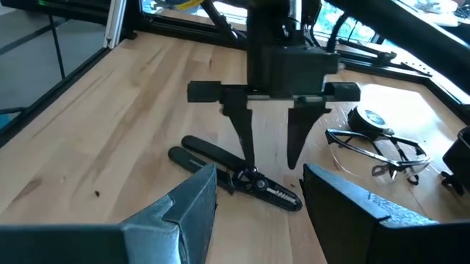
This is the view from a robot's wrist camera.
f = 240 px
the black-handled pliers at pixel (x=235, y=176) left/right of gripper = Left
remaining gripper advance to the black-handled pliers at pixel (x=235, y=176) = 13.8 centimetres
